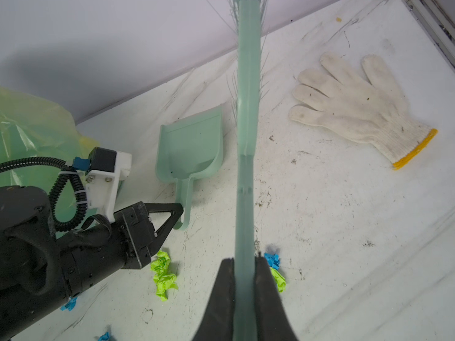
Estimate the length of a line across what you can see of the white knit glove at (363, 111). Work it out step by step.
Physical size: about 13.2 cm
Edges: (350, 139), (386, 66)
Size in the image = sqrt((386 - 350)^2 + (139 - 66)^2) = 81 px
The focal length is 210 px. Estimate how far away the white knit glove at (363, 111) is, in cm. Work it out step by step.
Distance from the camera = focal length * physical size / size in the image = 210 * 13.2 / 81 = 34.2 cm
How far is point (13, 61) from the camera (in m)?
0.427
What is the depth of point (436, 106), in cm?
29.8
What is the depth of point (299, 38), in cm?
41.4
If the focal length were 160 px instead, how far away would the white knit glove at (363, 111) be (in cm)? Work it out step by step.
Distance from the camera = focal length * physical size / size in the image = 160 * 13.2 / 81 = 26.1 cm
